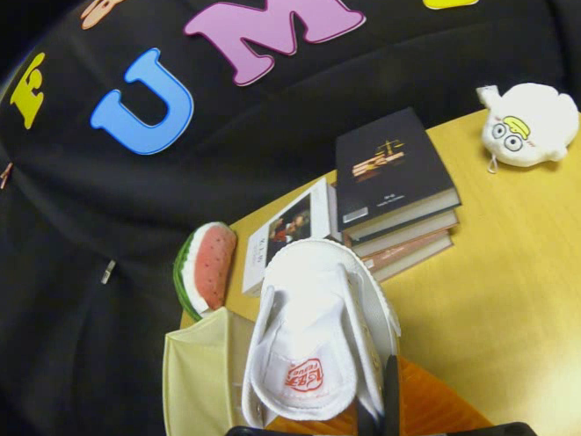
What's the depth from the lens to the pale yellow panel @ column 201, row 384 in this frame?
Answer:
The depth is 16.5 in.
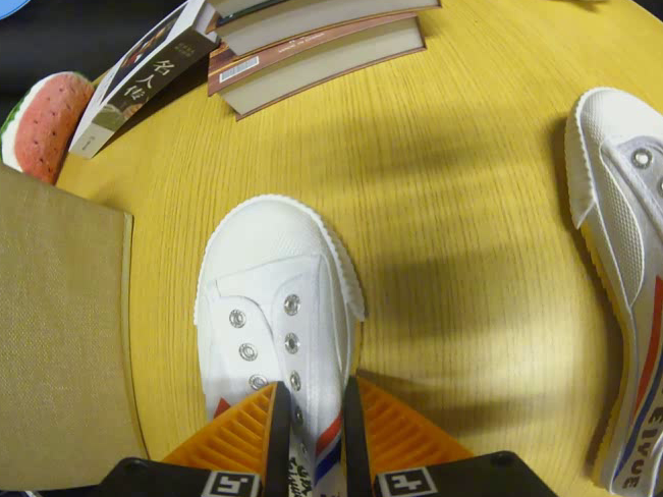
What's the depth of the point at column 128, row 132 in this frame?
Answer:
The depth is 13.2 in.
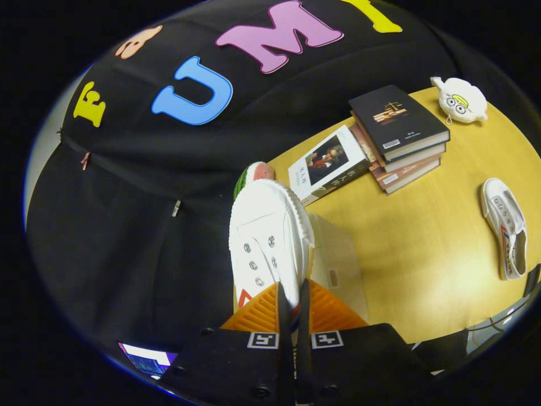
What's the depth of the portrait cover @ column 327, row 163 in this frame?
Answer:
The depth is 19.2 in.
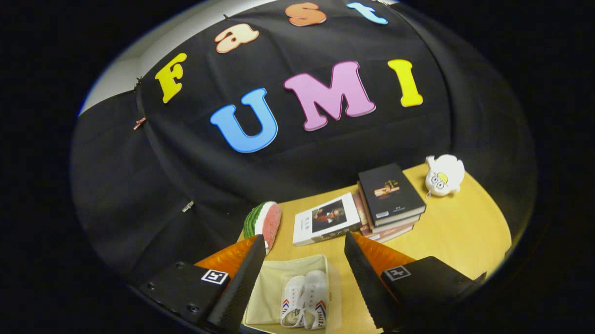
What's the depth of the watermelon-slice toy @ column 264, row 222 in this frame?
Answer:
The depth is 23.7 in.
